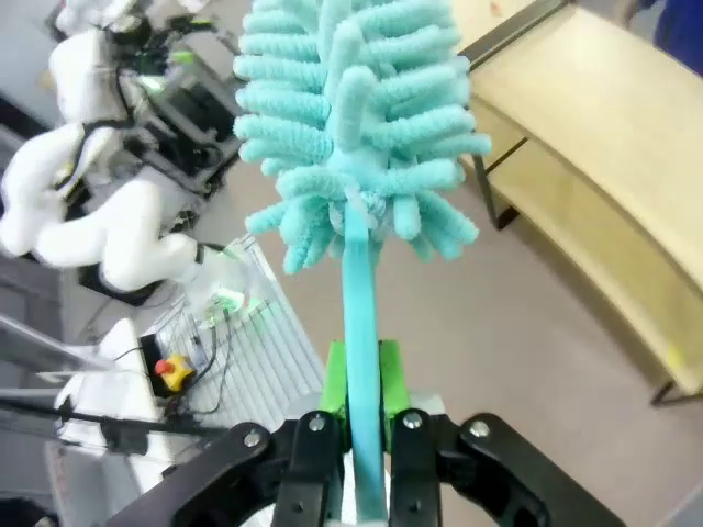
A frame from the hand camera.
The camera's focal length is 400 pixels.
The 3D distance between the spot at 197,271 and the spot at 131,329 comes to 0.38 m.
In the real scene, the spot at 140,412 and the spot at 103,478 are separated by 0.28 m, point to point.
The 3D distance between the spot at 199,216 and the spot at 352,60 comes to 2.58 m.
